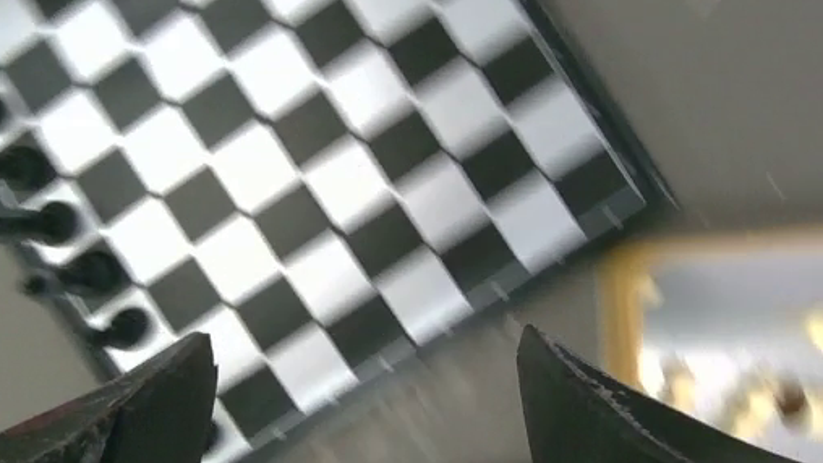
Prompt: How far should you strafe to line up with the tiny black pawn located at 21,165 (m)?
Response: 0.189 m left

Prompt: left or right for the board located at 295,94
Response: left

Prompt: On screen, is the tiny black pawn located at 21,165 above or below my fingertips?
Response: above

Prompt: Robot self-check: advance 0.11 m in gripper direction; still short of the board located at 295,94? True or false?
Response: true

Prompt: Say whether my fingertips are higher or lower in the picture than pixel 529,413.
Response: higher

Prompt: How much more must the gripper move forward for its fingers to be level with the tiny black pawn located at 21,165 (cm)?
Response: approx. 17.5 cm

